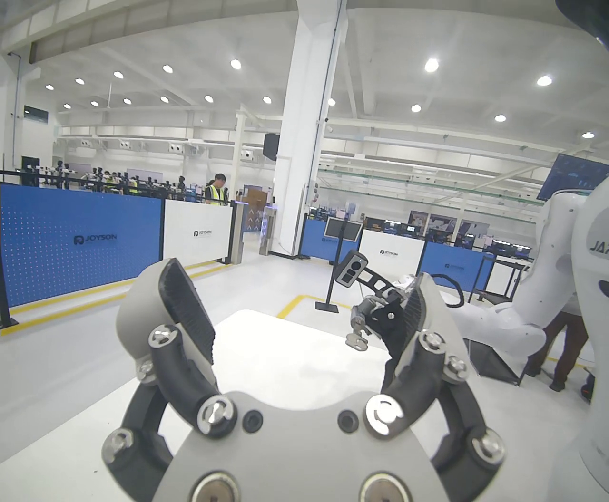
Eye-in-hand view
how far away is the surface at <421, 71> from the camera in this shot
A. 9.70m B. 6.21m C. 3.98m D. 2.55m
C.
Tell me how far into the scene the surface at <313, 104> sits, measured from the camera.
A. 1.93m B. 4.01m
B.
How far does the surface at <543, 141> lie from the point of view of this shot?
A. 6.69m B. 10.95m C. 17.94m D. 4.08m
D.
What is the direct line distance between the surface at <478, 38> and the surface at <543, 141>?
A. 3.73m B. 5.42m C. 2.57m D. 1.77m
C.
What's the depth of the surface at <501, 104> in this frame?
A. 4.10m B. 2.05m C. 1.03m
A.
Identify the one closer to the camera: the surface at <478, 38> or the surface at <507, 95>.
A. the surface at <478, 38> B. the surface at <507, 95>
A.
